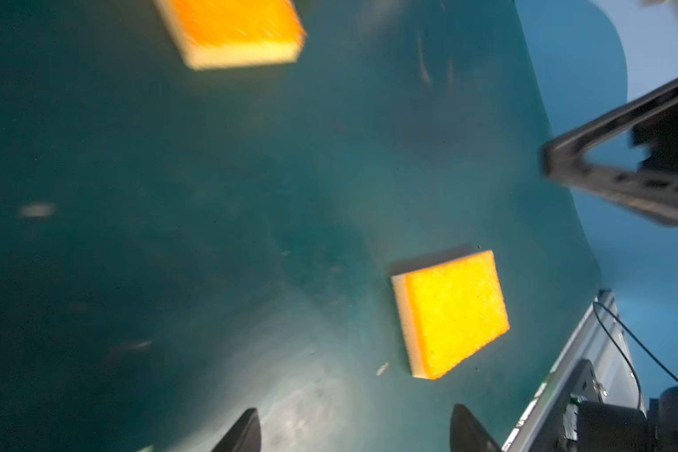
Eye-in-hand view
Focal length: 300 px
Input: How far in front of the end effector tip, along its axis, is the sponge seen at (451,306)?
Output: 12.3 cm
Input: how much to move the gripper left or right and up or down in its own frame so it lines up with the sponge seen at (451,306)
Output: 7.6 cm to the right, then 5.3 cm down
